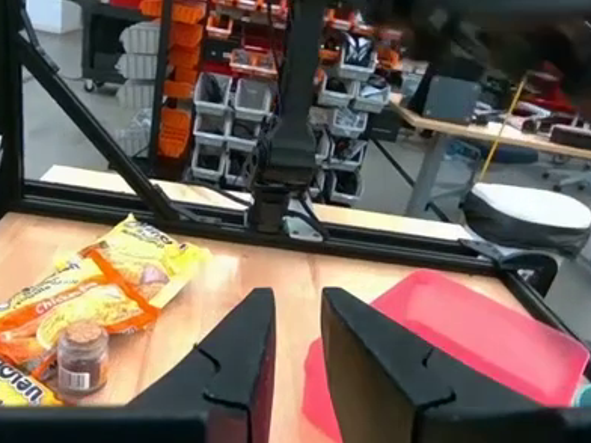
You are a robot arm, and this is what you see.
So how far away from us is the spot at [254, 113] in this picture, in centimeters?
218.4
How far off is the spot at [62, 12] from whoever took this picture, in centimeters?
434.0
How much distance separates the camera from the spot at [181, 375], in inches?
2.5
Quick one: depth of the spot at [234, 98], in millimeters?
2182
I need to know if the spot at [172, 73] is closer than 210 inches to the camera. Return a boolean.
true
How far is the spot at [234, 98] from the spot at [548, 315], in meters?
1.766
